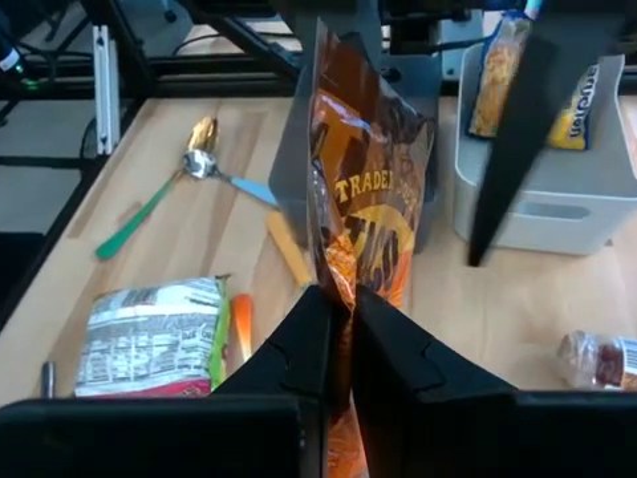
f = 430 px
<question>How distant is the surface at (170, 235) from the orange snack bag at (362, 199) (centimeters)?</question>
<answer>37.1 centimeters</answer>
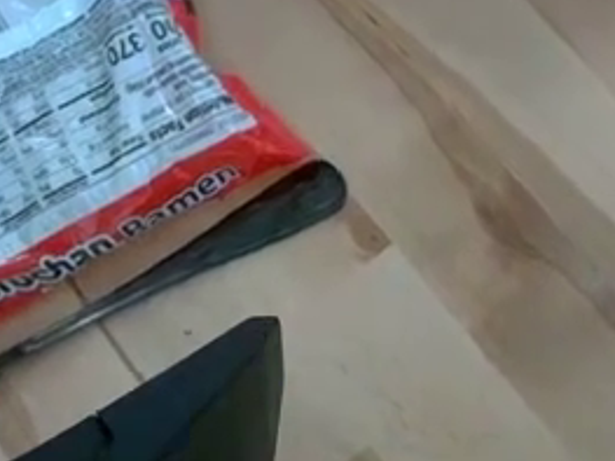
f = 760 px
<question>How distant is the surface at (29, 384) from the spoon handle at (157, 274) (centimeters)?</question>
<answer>5.1 centimeters</answer>
